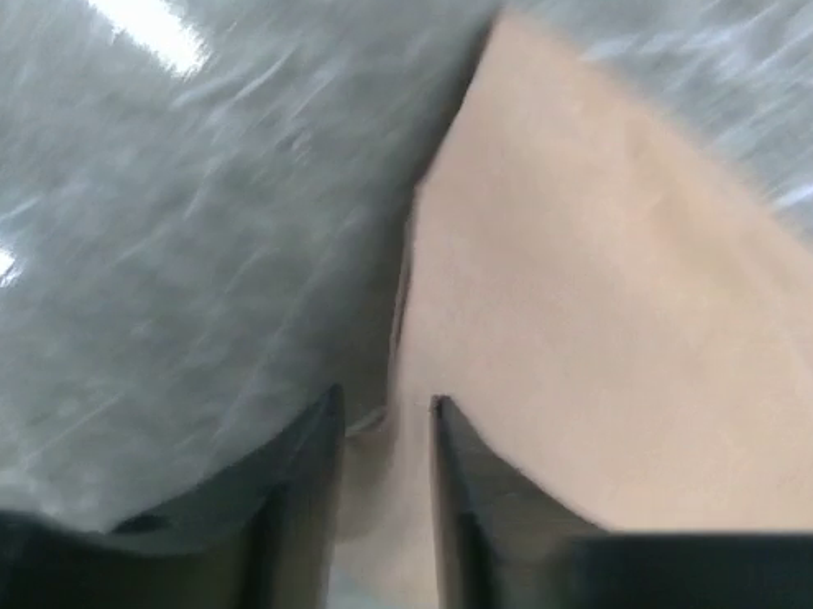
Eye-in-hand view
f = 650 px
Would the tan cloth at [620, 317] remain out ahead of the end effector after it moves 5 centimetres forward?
yes
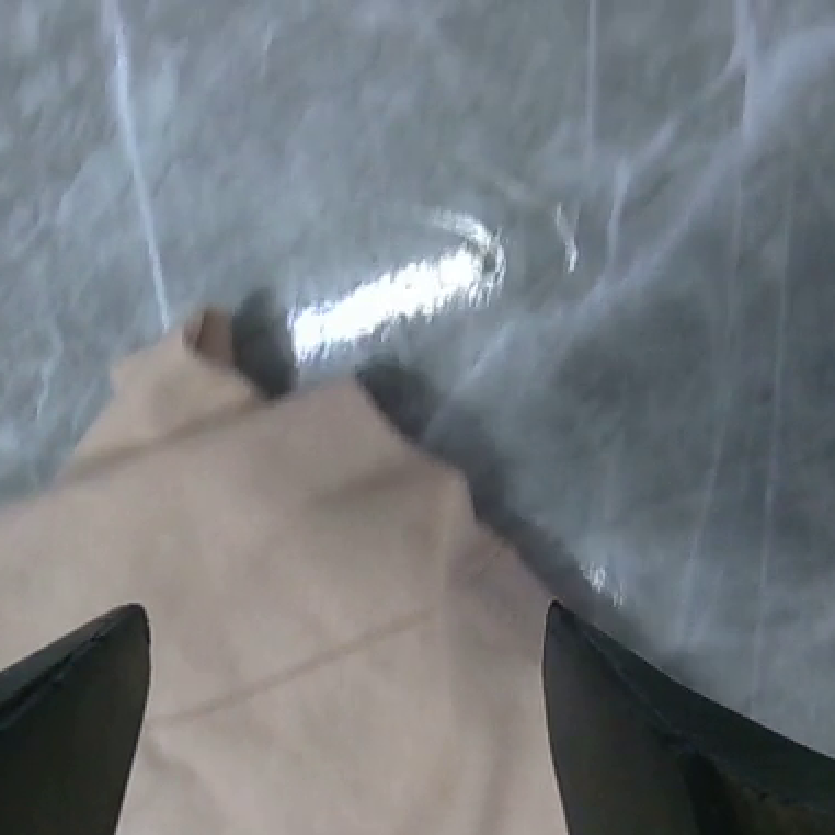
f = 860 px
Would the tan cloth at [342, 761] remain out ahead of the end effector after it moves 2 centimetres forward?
no
